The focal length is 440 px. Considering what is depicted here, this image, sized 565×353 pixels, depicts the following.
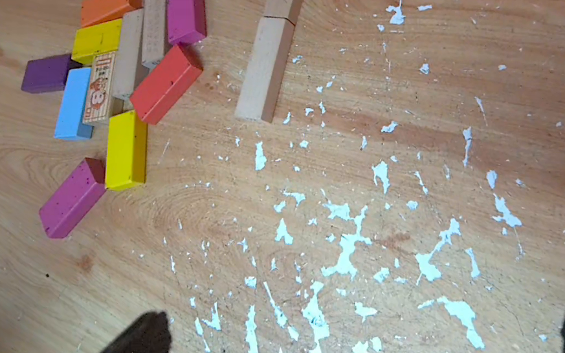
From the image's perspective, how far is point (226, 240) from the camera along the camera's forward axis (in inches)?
13.53

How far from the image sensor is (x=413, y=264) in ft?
0.886

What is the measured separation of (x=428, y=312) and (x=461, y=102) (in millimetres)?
121

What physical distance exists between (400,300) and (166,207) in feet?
0.654

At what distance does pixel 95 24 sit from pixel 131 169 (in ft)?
0.514

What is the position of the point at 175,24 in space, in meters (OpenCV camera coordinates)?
(-0.091, -0.126, 0.388)

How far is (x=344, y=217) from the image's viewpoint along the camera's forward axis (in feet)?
0.977

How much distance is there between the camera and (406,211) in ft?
0.904

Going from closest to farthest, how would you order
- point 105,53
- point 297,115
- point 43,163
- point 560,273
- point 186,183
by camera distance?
1. point 560,273
2. point 297,115
3. point 186,183
4. point 105,53
5. point 43,163

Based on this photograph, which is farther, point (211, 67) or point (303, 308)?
point (211, 67)

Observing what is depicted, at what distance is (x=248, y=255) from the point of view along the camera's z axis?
33.2cm

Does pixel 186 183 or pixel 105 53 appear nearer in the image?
pixel 186 183

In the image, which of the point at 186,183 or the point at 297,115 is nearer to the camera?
the point at 297,115

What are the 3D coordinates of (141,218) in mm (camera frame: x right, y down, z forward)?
(-108, 27, 389)

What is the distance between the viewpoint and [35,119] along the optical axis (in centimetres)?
48.3

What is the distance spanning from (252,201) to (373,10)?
15.9cm

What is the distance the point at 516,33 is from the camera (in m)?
0.248

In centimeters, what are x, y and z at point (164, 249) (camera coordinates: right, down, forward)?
(-8.5, 4.8, 37.2)

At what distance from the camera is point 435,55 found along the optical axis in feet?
0.902

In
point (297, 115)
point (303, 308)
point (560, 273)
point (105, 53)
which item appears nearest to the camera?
point (560, 273)

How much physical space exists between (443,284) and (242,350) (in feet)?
0.468

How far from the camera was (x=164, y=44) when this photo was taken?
1.284 ft

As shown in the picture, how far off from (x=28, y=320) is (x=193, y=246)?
0.556 ft
